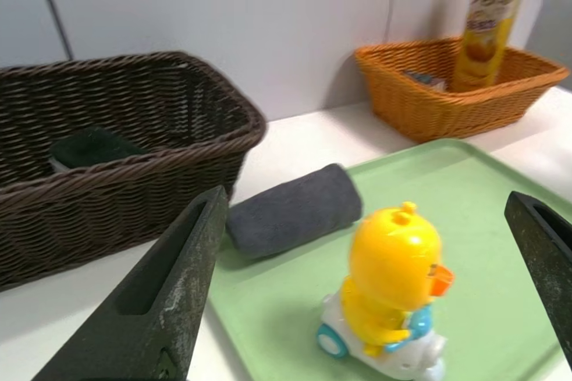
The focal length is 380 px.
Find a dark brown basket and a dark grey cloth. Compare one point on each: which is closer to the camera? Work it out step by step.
Dark brown basket: pixel (48, 220), depth: about 24.8 cm
Dark grey cloth: pixel (309, 207), depth: about 31.9 cm
Compare the depths: 24.8 < 31.9
Closer to the camera: dark brown basket
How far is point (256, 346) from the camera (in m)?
0.260
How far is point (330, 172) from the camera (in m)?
0.348
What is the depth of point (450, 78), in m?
0.655
